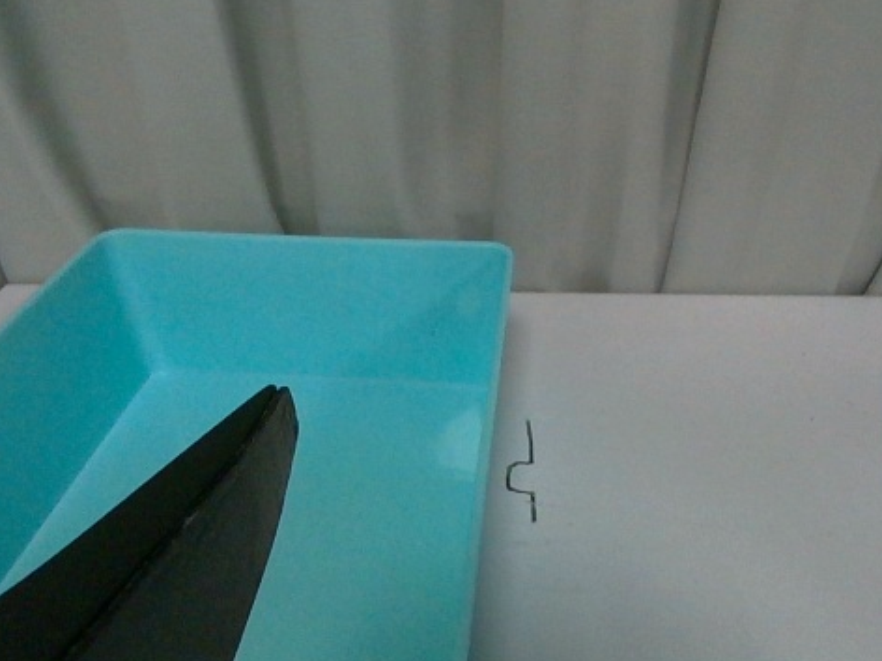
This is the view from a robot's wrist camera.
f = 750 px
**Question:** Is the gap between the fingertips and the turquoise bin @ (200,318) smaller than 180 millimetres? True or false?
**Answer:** false

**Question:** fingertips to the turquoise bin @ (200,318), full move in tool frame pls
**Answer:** 201 millimetres to the left, 203 millimetres down, 293 millimetres forward

